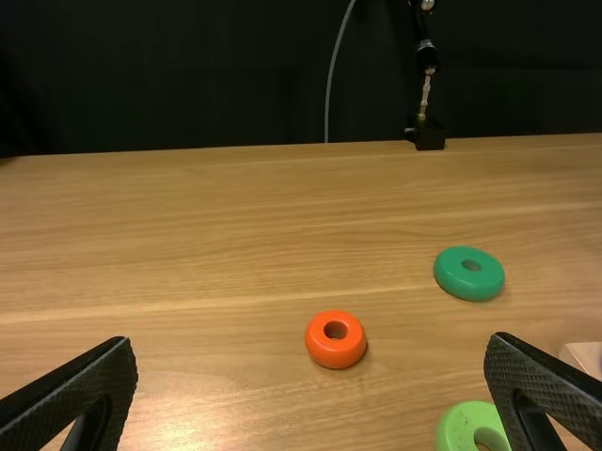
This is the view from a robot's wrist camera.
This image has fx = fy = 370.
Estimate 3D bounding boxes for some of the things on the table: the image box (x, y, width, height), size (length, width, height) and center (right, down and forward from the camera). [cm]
1. orange ring: [305, 310, 62, 59], [3.9, 3.8, 2.0], [2.3, 8.4, 26.1] cm

